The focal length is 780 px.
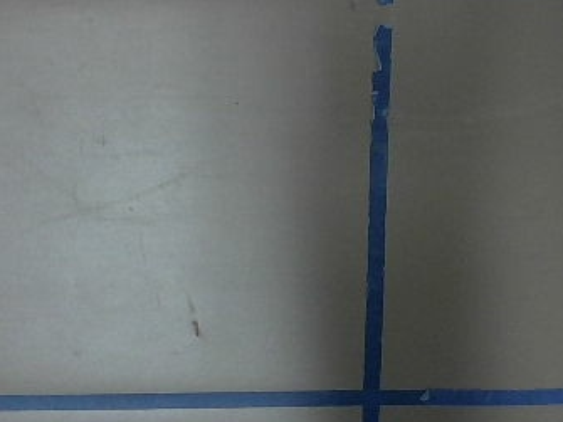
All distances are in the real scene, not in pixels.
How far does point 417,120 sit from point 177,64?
136mm

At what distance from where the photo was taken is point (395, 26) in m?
0.42

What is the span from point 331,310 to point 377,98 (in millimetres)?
126

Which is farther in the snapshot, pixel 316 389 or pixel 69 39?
pixel 316 389

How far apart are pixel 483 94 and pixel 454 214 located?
0.07 metres

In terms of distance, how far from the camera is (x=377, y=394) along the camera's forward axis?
47.0 centimetres

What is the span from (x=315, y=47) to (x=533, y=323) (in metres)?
0.21

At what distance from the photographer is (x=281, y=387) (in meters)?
0.47

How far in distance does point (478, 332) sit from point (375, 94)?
0.15 meters

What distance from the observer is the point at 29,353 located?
45.9cm

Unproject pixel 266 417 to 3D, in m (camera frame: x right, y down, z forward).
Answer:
(-0.009, 0.123, 0.472)

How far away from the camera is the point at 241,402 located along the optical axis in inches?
18.48

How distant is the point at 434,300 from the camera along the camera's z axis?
1.496 ft

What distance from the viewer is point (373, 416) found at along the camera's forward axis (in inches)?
18.65

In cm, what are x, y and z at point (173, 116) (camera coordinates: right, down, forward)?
(-5.9, -5.2, 42.6)

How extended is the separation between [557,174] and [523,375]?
0.12 m

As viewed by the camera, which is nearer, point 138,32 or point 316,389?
point 138,32

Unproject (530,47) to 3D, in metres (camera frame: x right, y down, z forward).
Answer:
(0.137, -0.090, 0.420)

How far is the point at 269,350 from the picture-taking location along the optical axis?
1.514 ft

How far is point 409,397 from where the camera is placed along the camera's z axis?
18.55 inches

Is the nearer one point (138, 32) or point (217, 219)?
point (138, 32)
